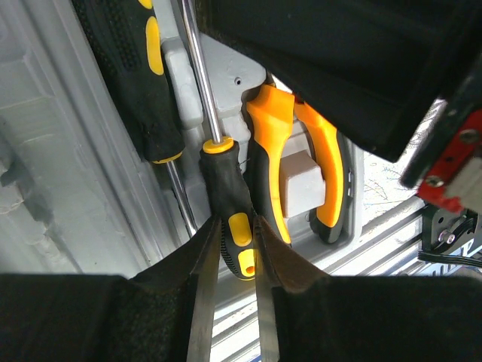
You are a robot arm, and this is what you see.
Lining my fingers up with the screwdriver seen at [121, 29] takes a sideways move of 1.4 in to the left.
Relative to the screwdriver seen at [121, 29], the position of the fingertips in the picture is lower.
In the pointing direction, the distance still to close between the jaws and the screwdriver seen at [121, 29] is 0.7 in.
